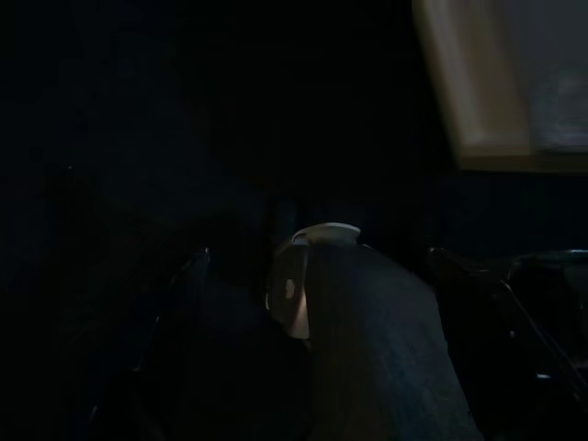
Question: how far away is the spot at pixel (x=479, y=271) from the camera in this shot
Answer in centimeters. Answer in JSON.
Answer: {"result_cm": 8.7}

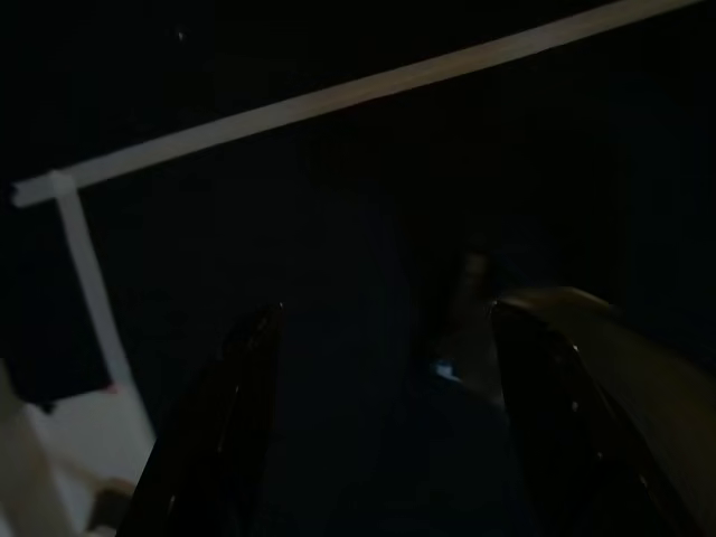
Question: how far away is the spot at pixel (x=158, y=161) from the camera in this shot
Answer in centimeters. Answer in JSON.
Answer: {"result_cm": 62.2}

